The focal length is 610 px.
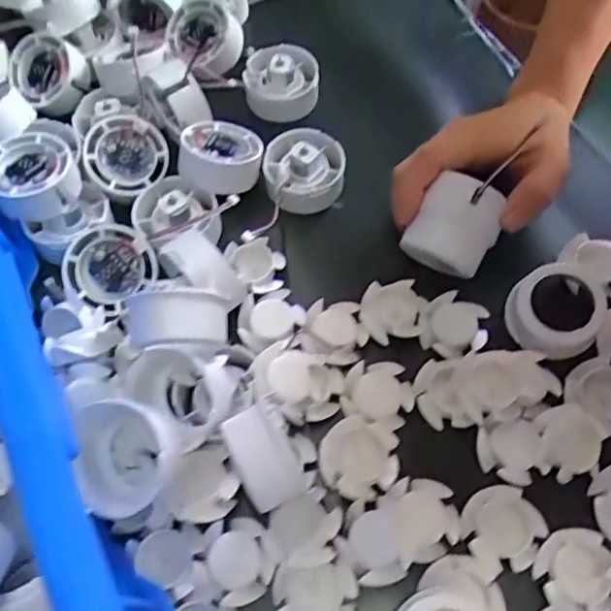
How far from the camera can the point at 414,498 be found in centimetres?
32.7

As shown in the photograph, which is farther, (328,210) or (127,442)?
(328,210)

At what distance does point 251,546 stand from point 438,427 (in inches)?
4.79

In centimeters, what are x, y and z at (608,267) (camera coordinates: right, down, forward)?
(18.7, -2.4, 38.0)

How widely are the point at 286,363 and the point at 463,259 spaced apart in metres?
0.12

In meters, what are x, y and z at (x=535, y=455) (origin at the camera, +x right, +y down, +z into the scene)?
(0.124, 0.081, 0.331)

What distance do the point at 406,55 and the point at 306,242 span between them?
9.07 inches

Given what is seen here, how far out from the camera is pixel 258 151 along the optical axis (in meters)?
0.41

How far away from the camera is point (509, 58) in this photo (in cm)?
47.8

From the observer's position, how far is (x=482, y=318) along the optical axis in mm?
369

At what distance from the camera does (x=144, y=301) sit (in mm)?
299

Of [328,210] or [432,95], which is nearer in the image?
[328,210]

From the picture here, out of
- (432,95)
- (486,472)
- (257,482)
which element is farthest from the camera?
(432,95)

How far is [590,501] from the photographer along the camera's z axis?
1.073 ft

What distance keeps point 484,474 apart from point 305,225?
0.659 feet

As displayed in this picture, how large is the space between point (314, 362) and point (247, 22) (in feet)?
1.03

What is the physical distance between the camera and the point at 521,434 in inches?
13.24

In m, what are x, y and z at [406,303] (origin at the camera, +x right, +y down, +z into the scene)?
(0.063, -0.002, 0.382)

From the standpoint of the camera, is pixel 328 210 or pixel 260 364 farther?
pixel 328 210

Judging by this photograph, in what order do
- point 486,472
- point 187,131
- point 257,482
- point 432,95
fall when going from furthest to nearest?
point 432,95
point 187,131
point 486,472
point 257,482

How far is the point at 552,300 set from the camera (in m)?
0.39

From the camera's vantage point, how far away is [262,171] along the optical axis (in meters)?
0.42

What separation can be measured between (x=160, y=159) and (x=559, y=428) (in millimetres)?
299
